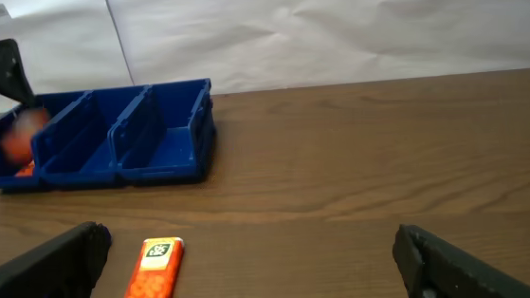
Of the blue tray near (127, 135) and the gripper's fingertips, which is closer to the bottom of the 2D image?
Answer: the gripper's fingertips
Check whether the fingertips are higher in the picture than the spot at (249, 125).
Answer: no
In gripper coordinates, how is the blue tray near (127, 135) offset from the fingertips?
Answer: left by 16.5 cm; down by 11.8 cm; forward by 26.6 cm
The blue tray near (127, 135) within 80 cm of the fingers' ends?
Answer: yes
